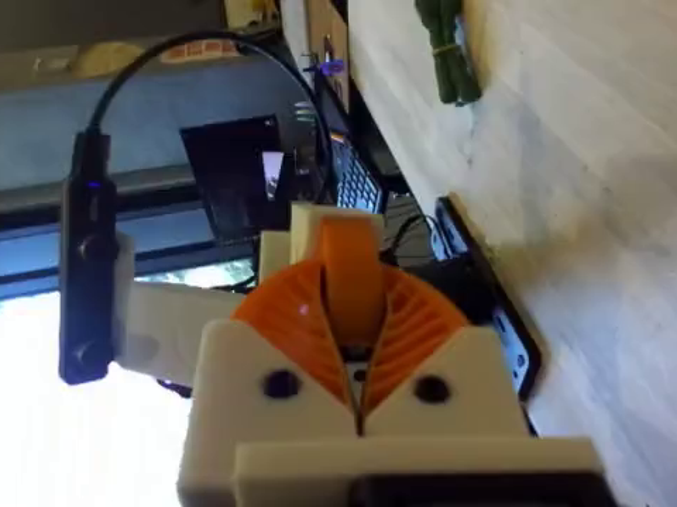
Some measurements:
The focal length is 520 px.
Comparing the surface at <120, 400> and the green vegetable near <449, 58>, the smaller distance from the camera belongs to the green vegetable near <449, 58>.
The distance of the green vegetable near <449, 58> from the surface at <147, 403> is about 3.09 m.
The picture puts the surface at <40, 480> at a depth of 2.82 m.
